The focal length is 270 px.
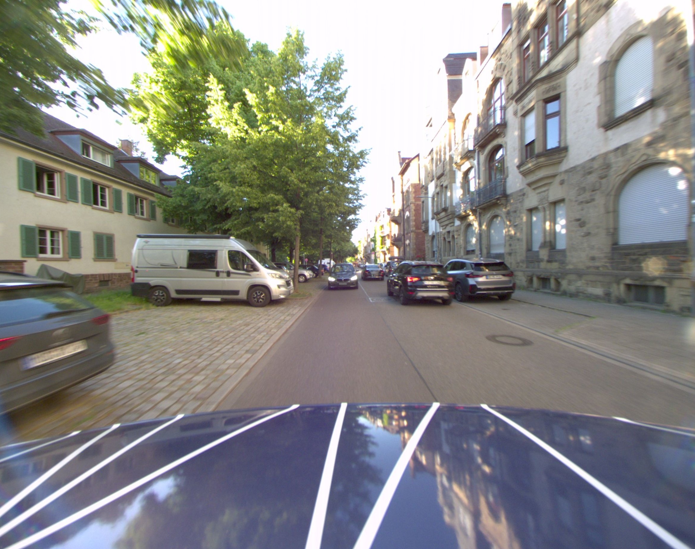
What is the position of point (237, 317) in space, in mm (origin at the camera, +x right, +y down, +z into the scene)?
(-3331, 1293, 8240)

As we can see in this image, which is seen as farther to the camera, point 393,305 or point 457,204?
point 457,204

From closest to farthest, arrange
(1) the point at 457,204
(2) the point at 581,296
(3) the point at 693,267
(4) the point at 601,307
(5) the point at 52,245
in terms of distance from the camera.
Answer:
(3) the point at 693,267 < (4) the point at 601,307 < (2) the point at 581,296 < (5) the point at 52,245 < (1) the point at 457,204

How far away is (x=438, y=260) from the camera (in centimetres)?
2435

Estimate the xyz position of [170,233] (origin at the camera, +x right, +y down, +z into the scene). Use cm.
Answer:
(-1354, -313, 2051)

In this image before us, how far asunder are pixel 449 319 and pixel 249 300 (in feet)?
21.2

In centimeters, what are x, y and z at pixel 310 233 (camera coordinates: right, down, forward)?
(-329, -365, 2402)

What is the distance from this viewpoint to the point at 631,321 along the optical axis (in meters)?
6.83

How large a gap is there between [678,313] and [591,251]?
293cm

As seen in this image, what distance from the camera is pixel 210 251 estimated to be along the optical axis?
9236 millimetres

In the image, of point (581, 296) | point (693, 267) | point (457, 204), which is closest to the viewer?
point (693, 267)

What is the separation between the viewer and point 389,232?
204 feet

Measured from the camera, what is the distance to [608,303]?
27.6ft

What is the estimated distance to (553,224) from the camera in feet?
35.6

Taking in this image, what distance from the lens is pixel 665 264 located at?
696cm

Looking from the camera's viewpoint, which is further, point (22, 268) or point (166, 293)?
point (22, 268)

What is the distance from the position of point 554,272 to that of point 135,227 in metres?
22.7

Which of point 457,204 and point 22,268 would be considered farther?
point 457,204

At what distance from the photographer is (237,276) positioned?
9.24 m

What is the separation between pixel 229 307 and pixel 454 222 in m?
16.9

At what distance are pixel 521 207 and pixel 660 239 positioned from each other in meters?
5.76

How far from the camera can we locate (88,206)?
13.9 m

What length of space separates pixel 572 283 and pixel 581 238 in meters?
1.60
